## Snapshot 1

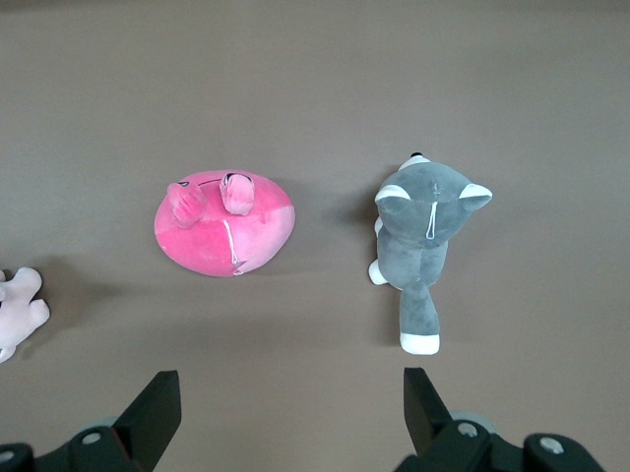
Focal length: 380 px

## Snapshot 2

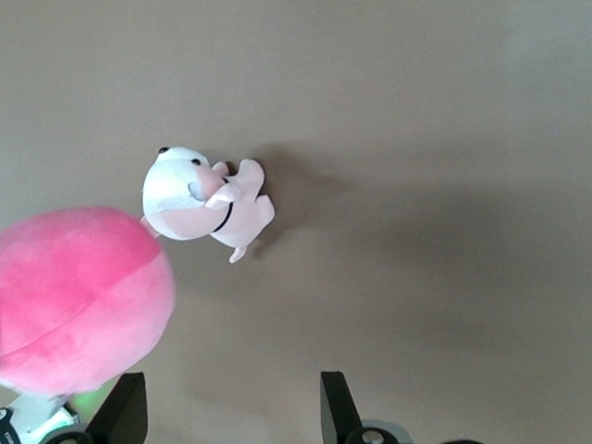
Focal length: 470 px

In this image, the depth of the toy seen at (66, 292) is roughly 35.0 cm.
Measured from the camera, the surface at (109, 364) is 37.9 cm away.
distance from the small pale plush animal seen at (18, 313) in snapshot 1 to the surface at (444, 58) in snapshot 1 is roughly 75.8 cm
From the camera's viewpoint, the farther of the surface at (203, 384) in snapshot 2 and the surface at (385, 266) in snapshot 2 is the surface at (203, 384) in snapshot 2.
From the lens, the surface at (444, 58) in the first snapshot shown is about 60.1 cm away.
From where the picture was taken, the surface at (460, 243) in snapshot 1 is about 61.1 cm away.
